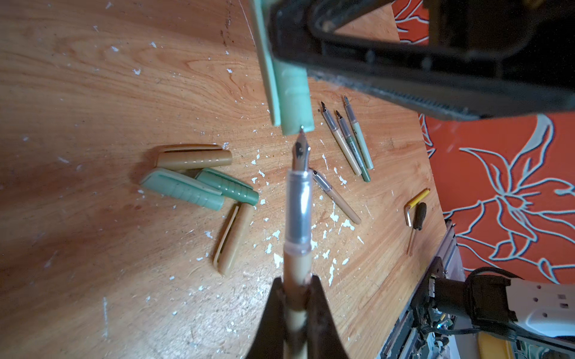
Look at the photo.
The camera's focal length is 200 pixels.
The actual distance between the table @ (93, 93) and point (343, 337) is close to 13.0 inches.
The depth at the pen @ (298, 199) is 3.0 inches.
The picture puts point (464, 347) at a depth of 21.0 inches.
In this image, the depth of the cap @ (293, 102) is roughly 3.0 inches.
